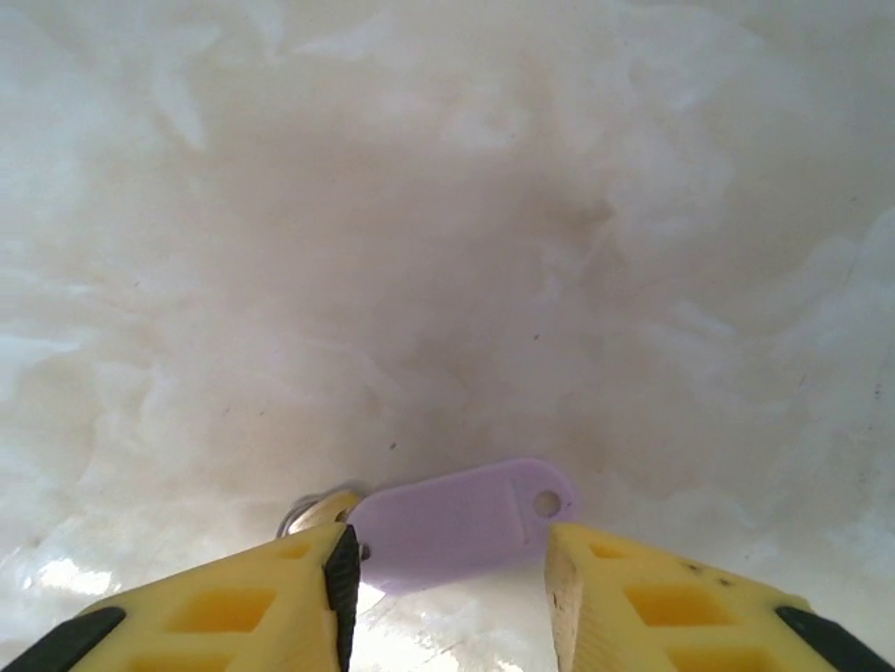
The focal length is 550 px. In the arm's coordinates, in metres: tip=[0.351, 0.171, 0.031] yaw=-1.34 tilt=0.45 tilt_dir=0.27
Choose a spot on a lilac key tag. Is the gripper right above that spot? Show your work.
Lilac key tag: at (455, 521)
Where the gripper would land: (452, 511)
Error right in the picture ≈ 0.001 m
Error up in the picture ≈ -0.002 m
Picture right, in the arm's axes = (cos(yaw), sin(yaw)) = (cos(-1.34), sin(-1.34)) = (0.229, -0.973)
Picture up, in the arm's axes = (-sin(yaw), cos(yaw)) = (0.973, 0.229)
Move = error right × picture right + error up × picture up = 0.001 × (0.229, -0.973) + (-0.002) × (0.973, 0.229) = (-0.002, -0.001) m
Goal = tip + move = (0.351, 0.171) + (-0.002, -0.001) = (0.349, 0.170) m
Length of the move = √((-0.002)² + (-0.001)²) = 0.002 m
Lined up (within 0.02 m)? 0.002 < 0.02, so yes
